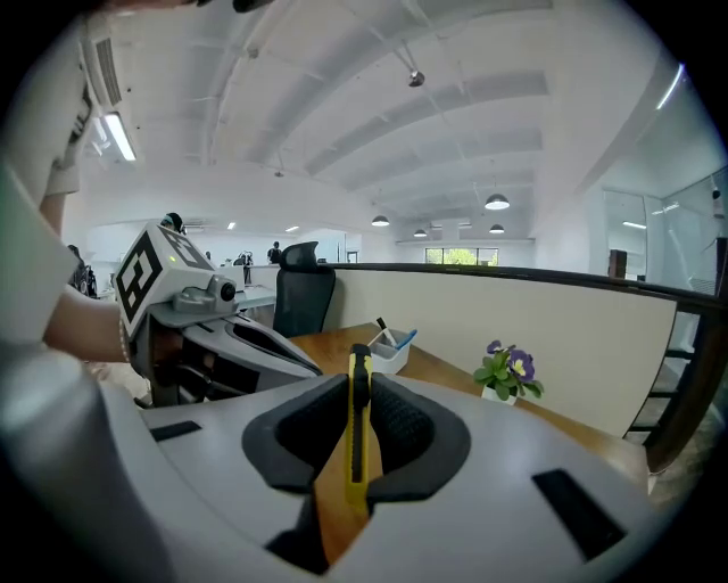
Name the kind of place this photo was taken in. an open-plan office
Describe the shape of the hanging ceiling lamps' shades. dome-shaped
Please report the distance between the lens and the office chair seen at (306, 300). It's 95 centimetres away.
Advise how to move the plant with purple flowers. Grip it gently by its white pot and keep it upright, without squeezing the flowers or leaves.
